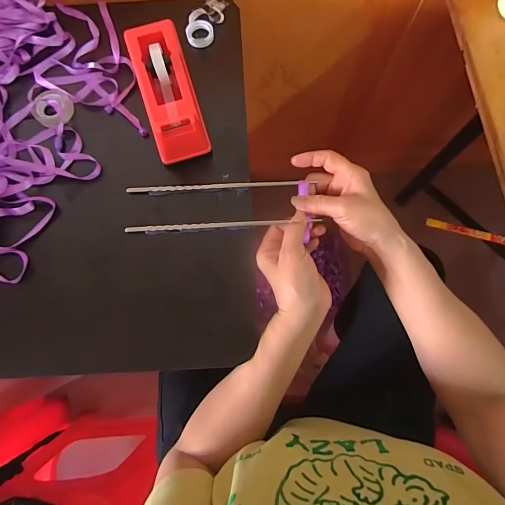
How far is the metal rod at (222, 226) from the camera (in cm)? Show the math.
Endpoints: (124, 231), (321, 220)
Physical size ≈ 22.7 cm
Apparent size = √((321 − 124)² + (231 − 220)²) = 197 px
Focal length ≈ 360 px
Distance from the camera = focal length × physical size ÷ apparent size = 360 × 22.7 ÷ 197 = 41.5 cm
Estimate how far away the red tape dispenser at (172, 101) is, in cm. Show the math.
Endpoints: (147, 24), (188, 159)
Physical size ≈ 16.7 cm
Apparent size = √((188 − 147)² + (159 − 24)²) = 141 px
Distance from the camera = focal length × physical size ÷ apparent size = 360 × 16.7 ÷ 141 = 42.6 cm
